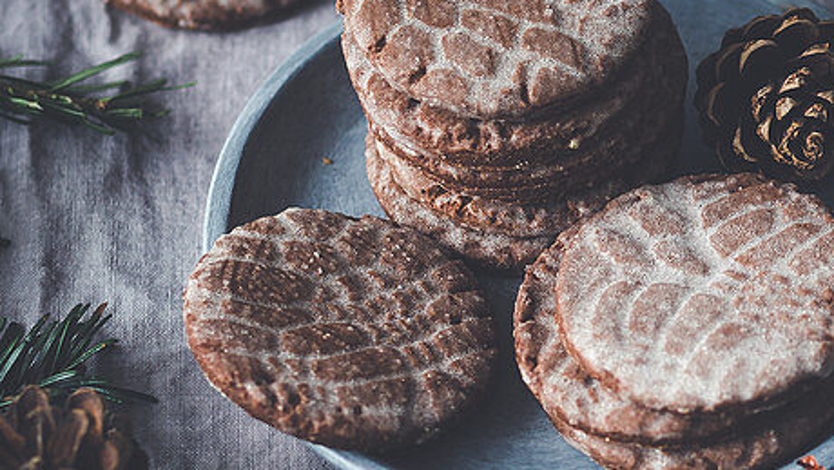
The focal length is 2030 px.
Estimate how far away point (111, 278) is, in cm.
53.0
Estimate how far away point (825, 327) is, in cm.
46.7
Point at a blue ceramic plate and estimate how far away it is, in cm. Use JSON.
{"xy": [510, 427], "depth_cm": 49.4}
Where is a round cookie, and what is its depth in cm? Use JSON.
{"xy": [533, 129], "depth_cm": 47.3}
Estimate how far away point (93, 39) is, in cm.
56.6
